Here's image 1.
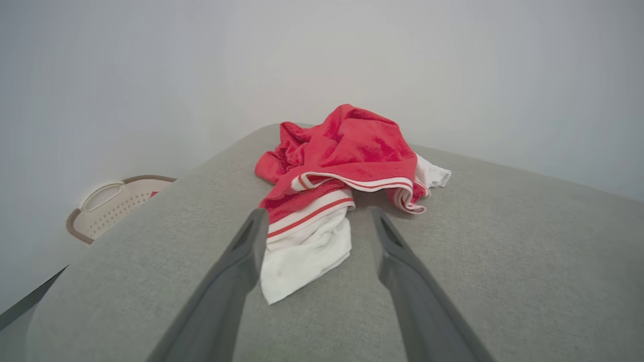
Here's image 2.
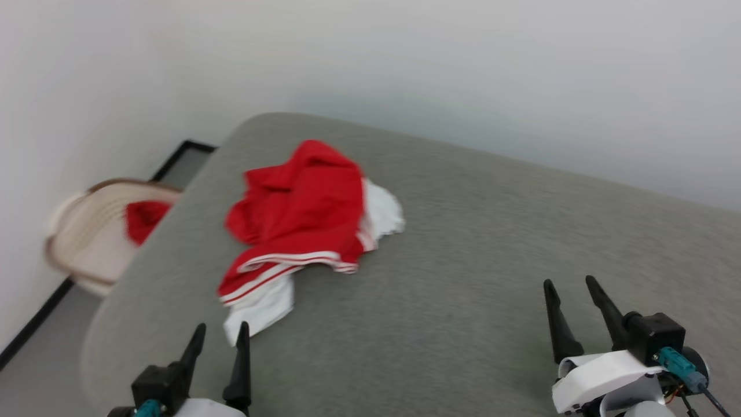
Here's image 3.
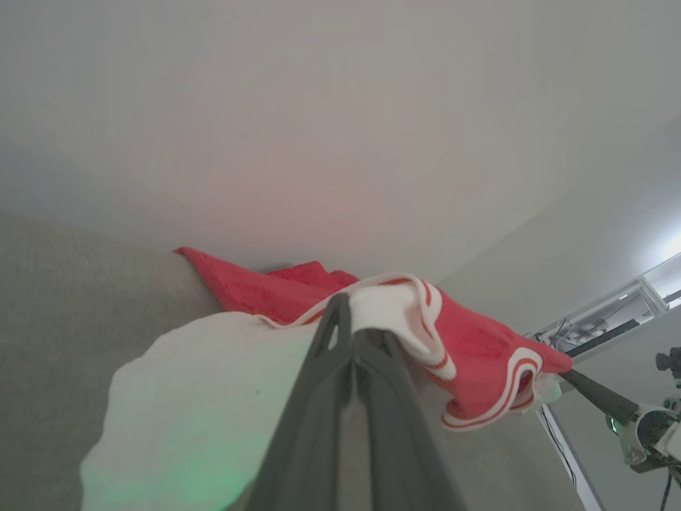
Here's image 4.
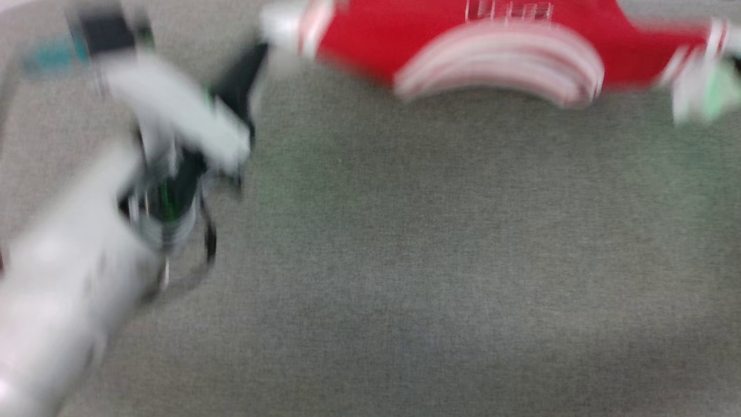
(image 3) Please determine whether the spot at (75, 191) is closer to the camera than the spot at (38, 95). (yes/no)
no
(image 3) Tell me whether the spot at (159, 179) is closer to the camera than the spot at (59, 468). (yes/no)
no
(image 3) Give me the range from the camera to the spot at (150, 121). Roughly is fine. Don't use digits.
thirty-two centimetres
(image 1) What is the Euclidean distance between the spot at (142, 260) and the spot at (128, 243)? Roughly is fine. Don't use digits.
three centimetres
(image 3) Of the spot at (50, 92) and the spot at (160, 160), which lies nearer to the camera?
the spot at (50, 92)
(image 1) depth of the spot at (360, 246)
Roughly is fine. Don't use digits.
twenty-four centimetres
